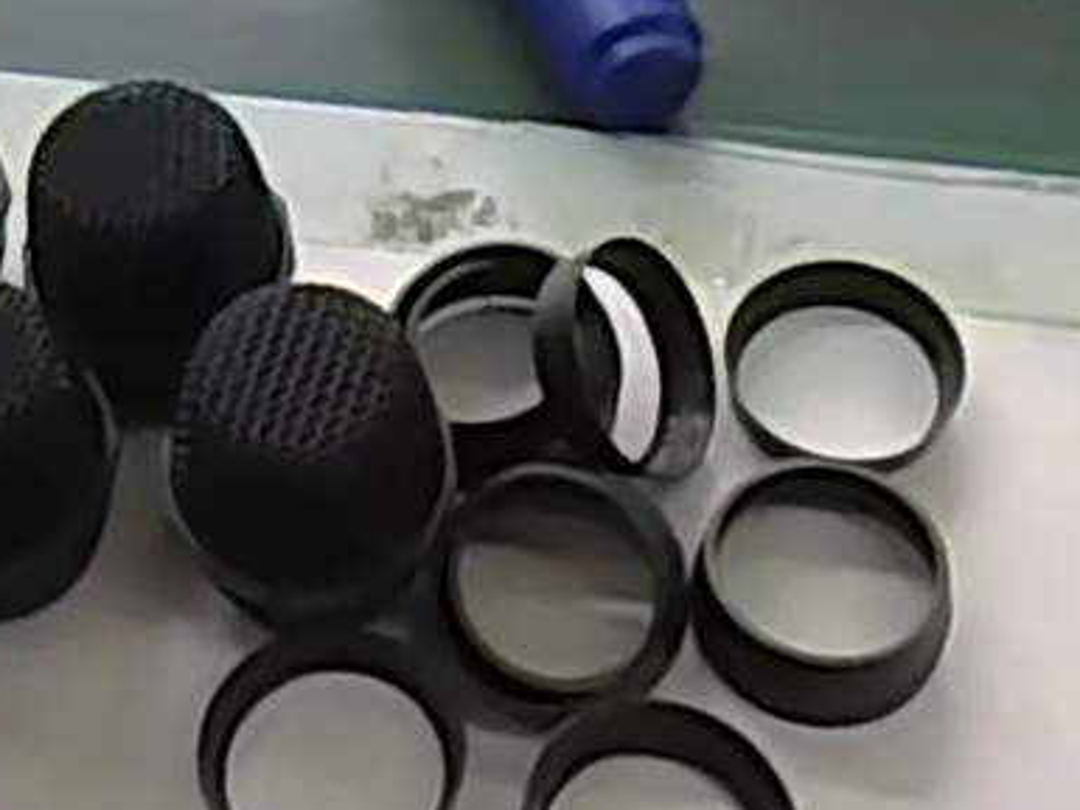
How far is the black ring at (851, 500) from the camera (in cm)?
36.1
